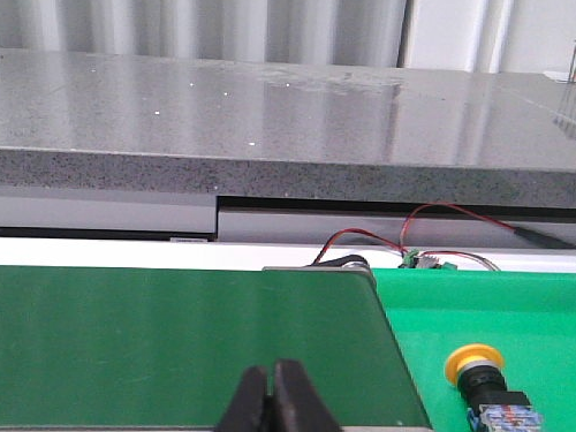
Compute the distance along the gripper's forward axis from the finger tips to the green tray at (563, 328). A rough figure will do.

32 centimetres

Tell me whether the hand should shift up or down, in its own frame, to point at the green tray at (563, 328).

down

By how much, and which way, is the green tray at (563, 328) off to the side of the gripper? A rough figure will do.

24 centimetres right

